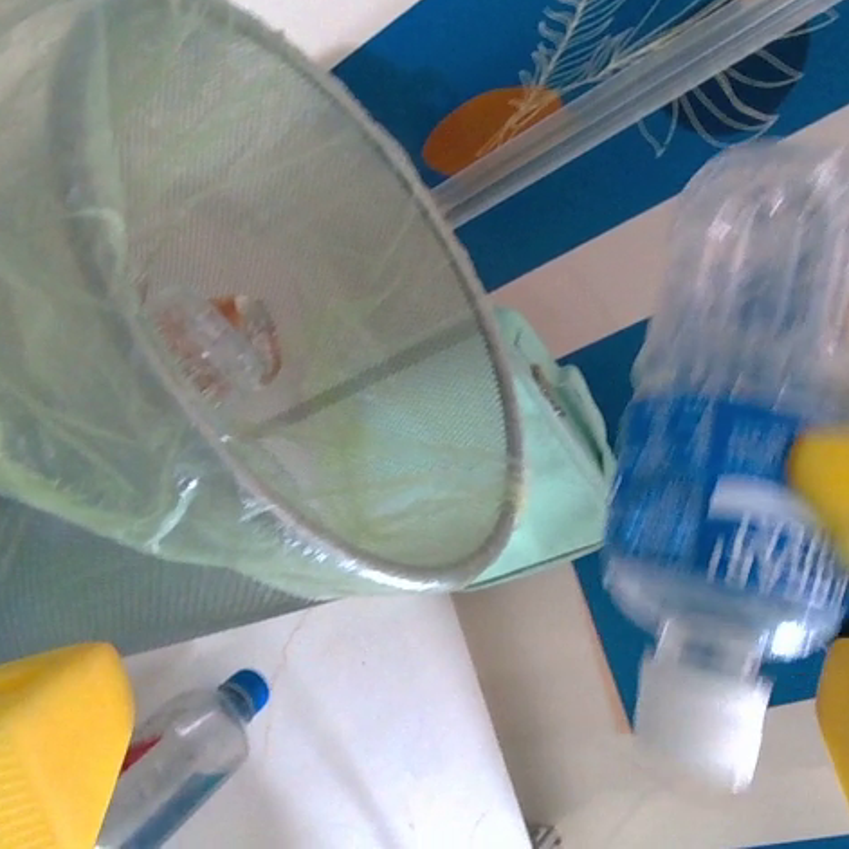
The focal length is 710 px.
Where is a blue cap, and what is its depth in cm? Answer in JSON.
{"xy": [249, 691], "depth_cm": 47.0}
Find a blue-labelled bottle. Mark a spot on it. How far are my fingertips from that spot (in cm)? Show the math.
Where the fingertips would meet: at (472, 679), depth ≈ 9.4 cm
Blue-labelled bottle: at (766, 339), depth ≈ 17.5 cm
Ahead = object depth − fingertip depth = 17.5 − 9.4 = 8.1 cm
Right of the fingertips ≈ 7.4 cm
Down from the fingertips ≈ -5.4 cm
Distance = √(ahead² + right² + down²) = √(8.1² + 7.4² + (-5.4)²) = 12.2 cm
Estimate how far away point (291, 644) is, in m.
0.569
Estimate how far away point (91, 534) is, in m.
0.247
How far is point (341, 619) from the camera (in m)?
0.631
